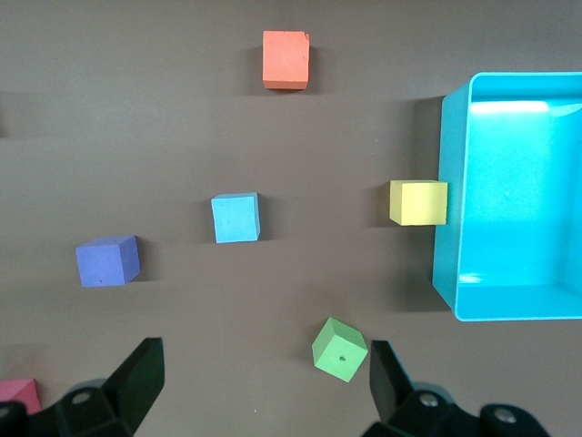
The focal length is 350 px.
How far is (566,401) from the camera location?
620 mm

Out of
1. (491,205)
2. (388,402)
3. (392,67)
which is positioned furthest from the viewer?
(491,205)

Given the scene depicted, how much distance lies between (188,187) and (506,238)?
51.2cm

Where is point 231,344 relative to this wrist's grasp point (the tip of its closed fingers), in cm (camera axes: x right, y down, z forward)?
(-9.3, 14.9, 42.6)

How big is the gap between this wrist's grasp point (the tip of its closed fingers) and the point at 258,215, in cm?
38.8

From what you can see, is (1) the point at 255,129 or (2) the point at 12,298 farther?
(2) the point at 12,298

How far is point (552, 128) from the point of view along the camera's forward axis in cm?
53.4

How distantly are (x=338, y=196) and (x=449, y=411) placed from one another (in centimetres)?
45.8

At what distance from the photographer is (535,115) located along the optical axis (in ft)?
1.741

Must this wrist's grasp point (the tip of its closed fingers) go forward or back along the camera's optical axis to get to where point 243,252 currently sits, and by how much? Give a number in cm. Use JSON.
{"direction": "forward", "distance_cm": 39.7}

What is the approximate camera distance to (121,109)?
519 millimetres

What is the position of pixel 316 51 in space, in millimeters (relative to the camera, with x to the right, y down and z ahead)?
(33, -245, 510)

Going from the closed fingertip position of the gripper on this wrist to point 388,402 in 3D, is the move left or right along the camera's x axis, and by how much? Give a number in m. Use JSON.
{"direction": "right", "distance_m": 0.043}

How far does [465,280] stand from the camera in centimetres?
57.6

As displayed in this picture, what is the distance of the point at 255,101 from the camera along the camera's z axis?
0.520 metres

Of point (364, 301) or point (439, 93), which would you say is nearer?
point (439, 93)

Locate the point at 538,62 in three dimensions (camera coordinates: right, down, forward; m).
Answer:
(0.365, -0.234, 0.519)

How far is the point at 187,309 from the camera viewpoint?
0.577 metres

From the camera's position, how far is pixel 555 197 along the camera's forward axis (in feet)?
1.815

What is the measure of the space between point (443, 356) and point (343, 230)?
28.4cm

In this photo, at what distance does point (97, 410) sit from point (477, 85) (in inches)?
20.77

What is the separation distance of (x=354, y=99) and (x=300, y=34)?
125mm

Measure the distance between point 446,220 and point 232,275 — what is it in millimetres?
336

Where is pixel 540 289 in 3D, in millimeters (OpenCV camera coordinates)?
(396, 112, 558)

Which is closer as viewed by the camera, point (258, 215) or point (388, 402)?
point (388, 402)

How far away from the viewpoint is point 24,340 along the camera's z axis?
581mm

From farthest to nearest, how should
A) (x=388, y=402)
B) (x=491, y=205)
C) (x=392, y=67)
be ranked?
(x=491, y=205)
(x=392, y=67)
(x=388, y=402)
